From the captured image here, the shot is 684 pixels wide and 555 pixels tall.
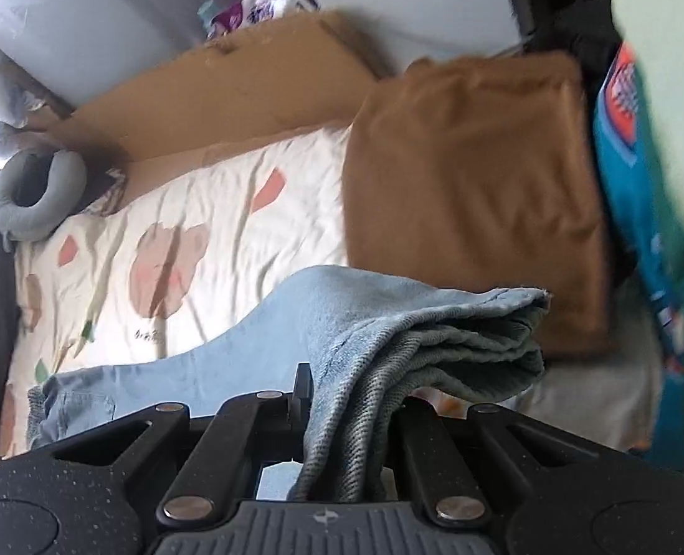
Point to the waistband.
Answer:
[35,408]

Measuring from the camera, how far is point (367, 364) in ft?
0.293

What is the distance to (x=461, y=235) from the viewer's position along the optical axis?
44.2cm

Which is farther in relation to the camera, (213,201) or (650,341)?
(213,201)

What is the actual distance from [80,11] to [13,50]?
0.885 feet

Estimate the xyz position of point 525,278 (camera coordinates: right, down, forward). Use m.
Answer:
(0.173, 0.002, 0.413)

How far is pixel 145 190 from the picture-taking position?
95.7cm

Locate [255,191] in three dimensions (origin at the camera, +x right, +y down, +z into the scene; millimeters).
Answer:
(-144, -144, 756)

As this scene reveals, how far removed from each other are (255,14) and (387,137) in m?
0.322

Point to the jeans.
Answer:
(427, 335)

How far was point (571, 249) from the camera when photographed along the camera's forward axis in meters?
0.394

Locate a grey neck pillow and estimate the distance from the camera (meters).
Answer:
(35, 198), 0.970 meters

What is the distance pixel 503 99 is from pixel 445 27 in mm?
137

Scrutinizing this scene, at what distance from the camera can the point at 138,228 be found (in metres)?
0.873

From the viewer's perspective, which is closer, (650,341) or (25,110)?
(650,341)

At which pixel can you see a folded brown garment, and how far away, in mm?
[477,210], 441 mm

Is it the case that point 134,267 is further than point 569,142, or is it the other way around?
point 134,267

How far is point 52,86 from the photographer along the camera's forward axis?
0.837 m

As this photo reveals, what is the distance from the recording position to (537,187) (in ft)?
1.385

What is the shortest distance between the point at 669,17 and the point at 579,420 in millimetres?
360

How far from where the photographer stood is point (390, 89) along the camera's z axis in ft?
1.699
